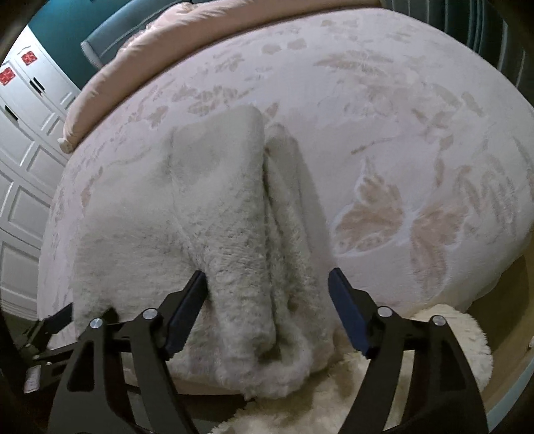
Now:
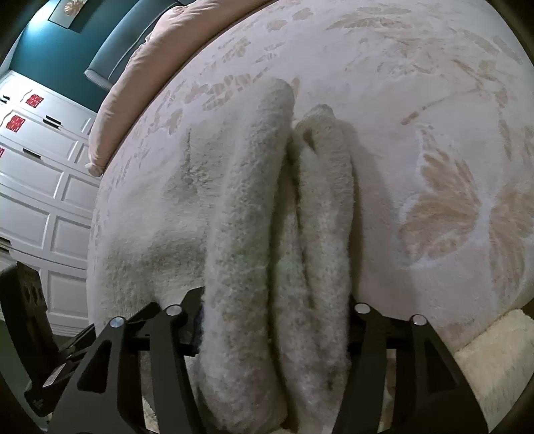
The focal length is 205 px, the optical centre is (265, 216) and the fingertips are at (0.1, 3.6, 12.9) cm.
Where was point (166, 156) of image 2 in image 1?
[145, 147]
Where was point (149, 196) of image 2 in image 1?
[126, 183]
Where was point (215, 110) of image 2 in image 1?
[200, 115]
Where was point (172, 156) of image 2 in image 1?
[152, 149]
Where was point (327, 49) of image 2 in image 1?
[309, 83]
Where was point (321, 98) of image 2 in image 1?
[292, 123]
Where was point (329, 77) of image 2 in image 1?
[303, 107]
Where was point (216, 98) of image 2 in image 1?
[202, 104]
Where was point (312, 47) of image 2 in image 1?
[296, 79]
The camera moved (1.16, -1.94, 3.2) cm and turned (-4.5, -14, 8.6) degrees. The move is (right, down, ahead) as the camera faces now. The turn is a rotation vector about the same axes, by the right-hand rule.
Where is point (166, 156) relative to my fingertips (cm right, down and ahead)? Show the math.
Match in image 1: (145, 147)
Lens distortion: too large to triangulate
Depth by eye ≈ 26.6 cm
Right of the camera ≈ -14.6 cm
Down from the camera ≈ -8.8 cm
From the fingertips = (right, down, depth) - fingertips = (-14.6, -8.8, 26.6) - (0.1, 3.6, 12.9) = (-14.7, -12.4, 13.7) cm
Between the fingers? no
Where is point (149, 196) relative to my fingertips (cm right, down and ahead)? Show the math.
Match in image 1: (126, 183)
Lens distortion: too large to triangulate
Depth by eye ≈ 24.6 cm
Right of the camera ≈ -15.7 cm
Down from the camera ≈ -2.8 cm
From the fingertips = (right, down, depth) - fingertips = (-15.7, -2.8, 24.6) - (0.1, 3.6, 12.9) = (-15.8, -6.4, 11.7) cm
Between the fingers? no
